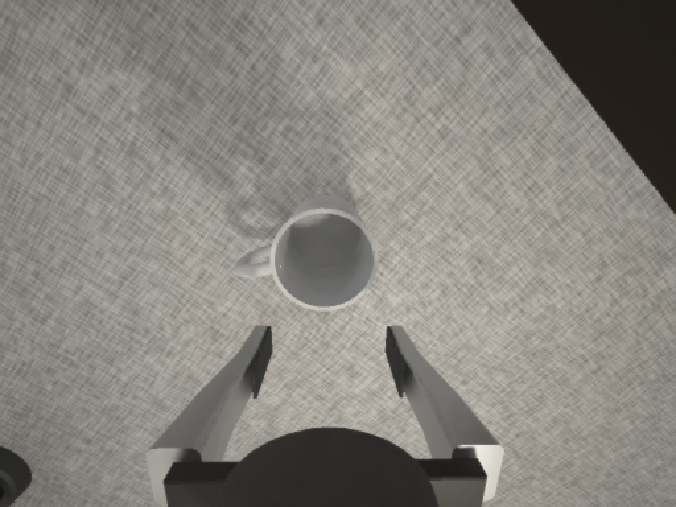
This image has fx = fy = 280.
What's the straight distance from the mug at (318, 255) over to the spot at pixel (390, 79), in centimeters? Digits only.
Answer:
16.2
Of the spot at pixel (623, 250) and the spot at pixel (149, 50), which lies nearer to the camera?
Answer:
spot at pixel (149, 50)
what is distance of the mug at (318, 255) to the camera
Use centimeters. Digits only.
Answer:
26.6
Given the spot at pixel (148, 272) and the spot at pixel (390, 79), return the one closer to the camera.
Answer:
spot at pixel (390, 79)
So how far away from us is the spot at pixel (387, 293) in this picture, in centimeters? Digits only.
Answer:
28.5
